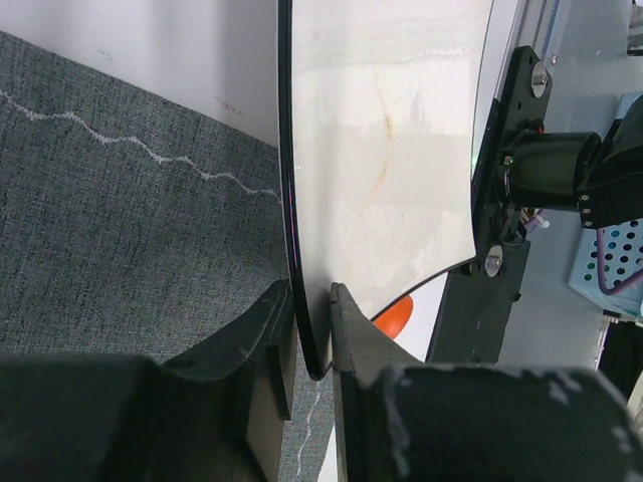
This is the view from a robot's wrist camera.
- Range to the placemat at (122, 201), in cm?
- 14.8 cm.
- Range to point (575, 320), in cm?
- 56.6 cm.
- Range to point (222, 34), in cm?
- 16.2 cm.
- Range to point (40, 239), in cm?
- 13.3 cm.
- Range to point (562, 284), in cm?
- 49.7 cm.
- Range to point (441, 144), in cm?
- 23.6 cm.
